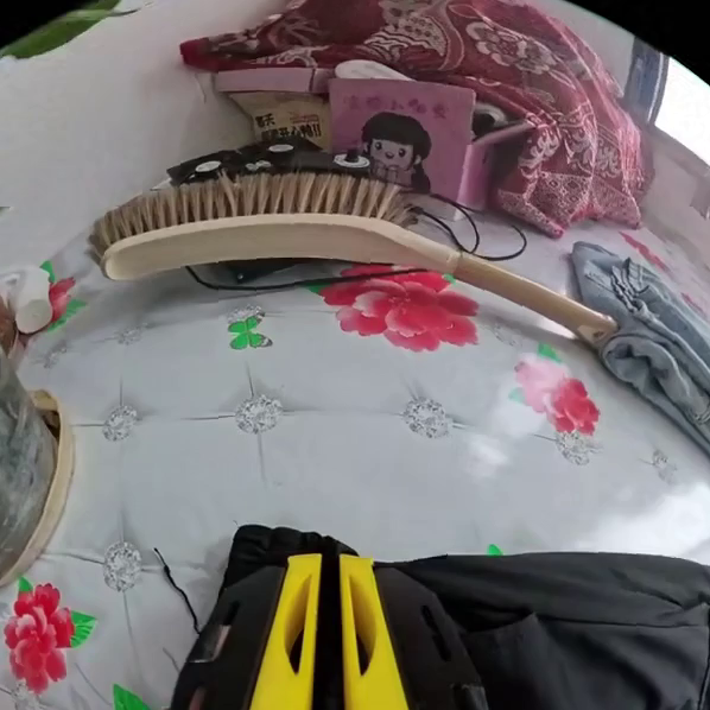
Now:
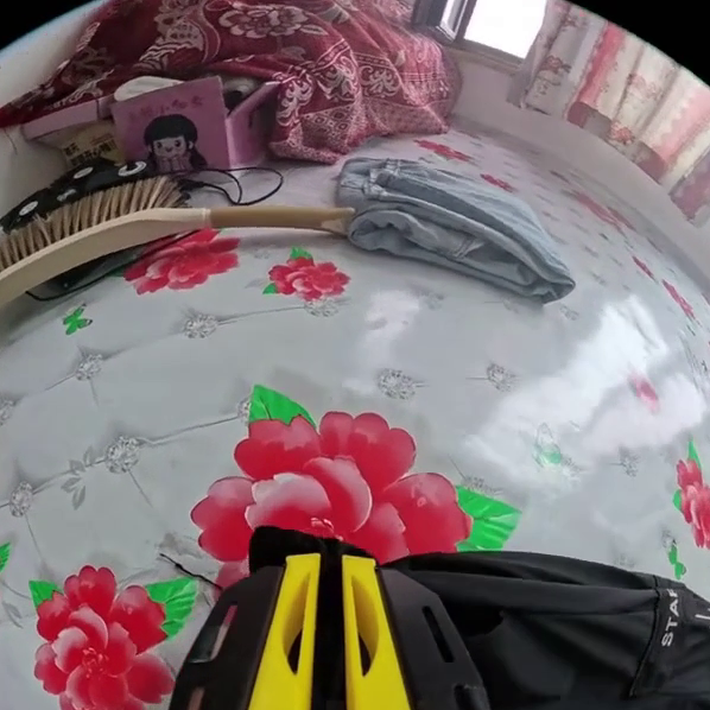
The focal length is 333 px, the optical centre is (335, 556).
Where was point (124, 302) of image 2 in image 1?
[319, 333]
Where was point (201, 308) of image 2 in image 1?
[430, 389]
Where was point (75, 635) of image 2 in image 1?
out of view
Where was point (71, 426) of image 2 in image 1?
[217, 496]
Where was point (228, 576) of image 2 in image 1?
out of view
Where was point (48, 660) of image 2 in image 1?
out of view
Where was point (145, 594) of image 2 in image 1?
out of view
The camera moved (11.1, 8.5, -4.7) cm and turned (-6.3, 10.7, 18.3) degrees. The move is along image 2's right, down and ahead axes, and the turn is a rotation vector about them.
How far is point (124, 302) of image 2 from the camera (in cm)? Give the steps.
Match in image 1: (319, 333)
Lens distortion: too large to triangulate
Depth by eye ~ 24.3 cm
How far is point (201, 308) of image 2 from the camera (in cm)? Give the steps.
Match in image 1: (430, 389)
Lens distortion: too large to triangulate
Depth by eye ~ 24.8 cm
